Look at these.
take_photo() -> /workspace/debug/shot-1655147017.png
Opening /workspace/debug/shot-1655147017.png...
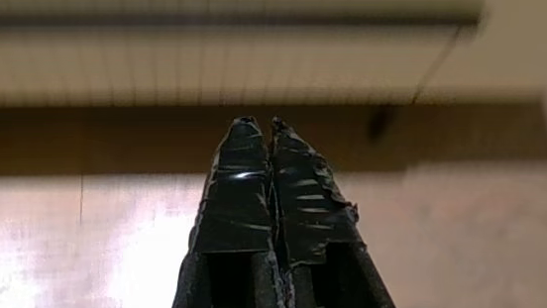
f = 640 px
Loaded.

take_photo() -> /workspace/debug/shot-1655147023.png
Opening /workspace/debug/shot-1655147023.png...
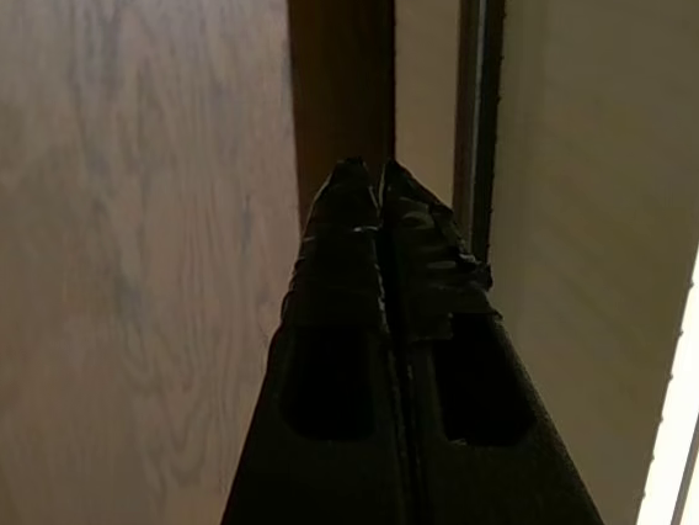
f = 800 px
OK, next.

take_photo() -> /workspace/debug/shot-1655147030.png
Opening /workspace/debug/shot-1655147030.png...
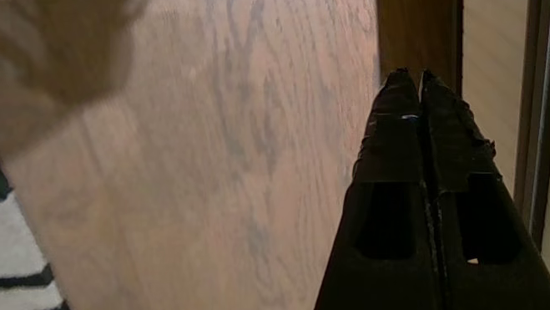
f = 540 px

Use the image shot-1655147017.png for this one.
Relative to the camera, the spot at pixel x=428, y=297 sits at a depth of 70.1 cm.
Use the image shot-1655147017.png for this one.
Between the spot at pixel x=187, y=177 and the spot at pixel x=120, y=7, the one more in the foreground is the spot at pixel x=120, y=7.
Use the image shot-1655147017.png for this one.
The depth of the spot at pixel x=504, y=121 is 80.0 cm.
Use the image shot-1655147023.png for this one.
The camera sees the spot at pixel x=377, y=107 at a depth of 68.6 cm.
